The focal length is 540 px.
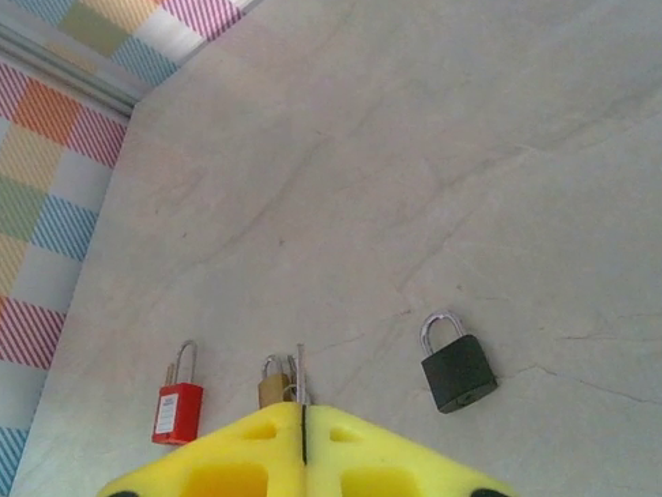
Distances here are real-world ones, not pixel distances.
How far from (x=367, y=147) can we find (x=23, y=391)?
65.3cm

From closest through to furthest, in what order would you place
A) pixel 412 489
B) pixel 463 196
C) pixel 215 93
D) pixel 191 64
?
pixel 412 489 → pixel 463 196 → pixel 215 93 → pixel 191 64

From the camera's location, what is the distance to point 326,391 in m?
0.35

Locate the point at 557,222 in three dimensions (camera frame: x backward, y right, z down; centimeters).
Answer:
(-27.5, 11.3, -1.3)

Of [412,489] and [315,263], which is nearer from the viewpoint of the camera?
[412,489]

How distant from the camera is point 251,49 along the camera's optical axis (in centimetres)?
62.6

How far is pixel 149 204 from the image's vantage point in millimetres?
685

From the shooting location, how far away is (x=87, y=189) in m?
0.87

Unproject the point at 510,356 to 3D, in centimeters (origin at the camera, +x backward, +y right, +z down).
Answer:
(-26.9, 8.7, 5.2)

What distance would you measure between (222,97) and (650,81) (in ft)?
1.57

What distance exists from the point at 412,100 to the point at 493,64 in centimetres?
6.4

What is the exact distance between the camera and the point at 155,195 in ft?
2.23

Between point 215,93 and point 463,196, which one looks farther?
point 215,93

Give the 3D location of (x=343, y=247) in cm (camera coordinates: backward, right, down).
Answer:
(-38.4, 0.9, -0.1)

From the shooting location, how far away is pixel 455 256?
31.2cm

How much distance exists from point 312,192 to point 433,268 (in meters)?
0.15

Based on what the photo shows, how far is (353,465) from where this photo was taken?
0.234 feet

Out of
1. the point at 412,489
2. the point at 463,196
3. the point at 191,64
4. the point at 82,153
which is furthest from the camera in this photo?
the point at 82,153

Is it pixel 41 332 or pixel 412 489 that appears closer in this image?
pixel 412 489

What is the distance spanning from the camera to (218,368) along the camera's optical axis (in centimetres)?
44.0

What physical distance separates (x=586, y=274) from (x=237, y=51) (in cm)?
52.7

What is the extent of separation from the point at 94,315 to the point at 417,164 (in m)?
0.51

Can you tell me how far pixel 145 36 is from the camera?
30.34 inches
